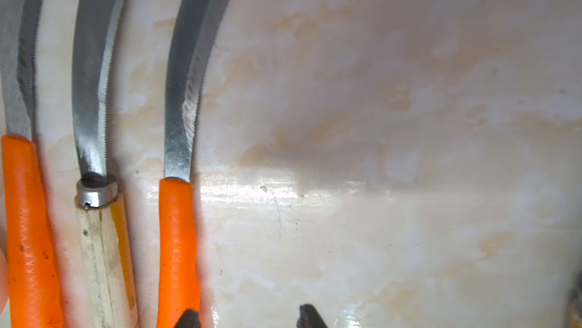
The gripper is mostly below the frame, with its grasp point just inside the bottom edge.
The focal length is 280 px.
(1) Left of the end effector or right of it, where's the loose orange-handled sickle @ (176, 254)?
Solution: left
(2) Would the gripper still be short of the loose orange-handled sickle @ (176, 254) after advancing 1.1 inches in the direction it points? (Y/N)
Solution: Y.
